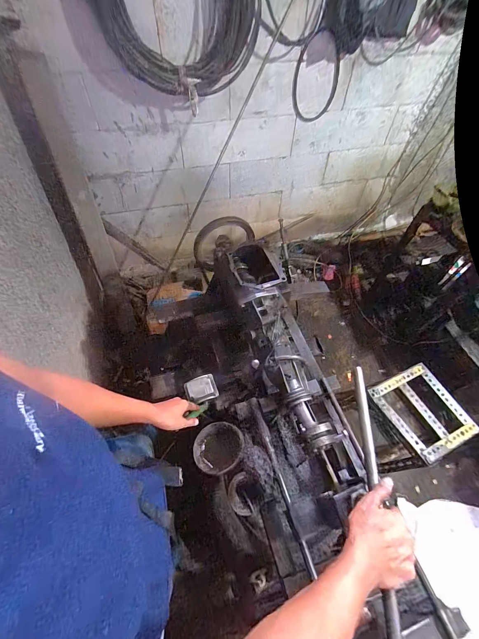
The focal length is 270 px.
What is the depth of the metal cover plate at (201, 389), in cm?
79.3
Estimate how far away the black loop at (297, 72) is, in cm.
125.4
